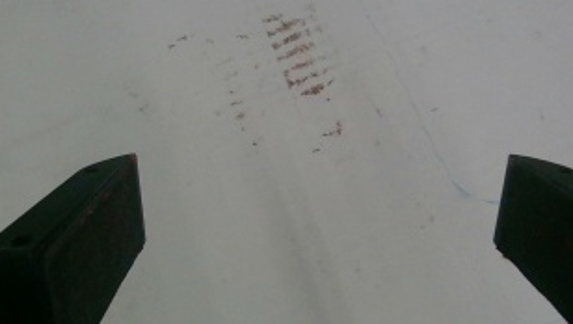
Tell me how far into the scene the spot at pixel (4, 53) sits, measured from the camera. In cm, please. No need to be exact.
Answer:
It's about 29 centimetres away.
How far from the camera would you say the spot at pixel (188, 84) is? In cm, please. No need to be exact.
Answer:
Maybe 29 centimetres.
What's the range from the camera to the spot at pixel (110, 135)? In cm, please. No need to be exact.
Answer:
The spot at pixel (110, 135) sits about 28 centimetres away.
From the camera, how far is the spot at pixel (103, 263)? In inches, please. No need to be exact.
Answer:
About 3 inches.
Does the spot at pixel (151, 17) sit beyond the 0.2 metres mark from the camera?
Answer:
Yes.
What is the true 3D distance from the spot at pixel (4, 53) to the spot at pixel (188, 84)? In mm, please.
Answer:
142 millimetres
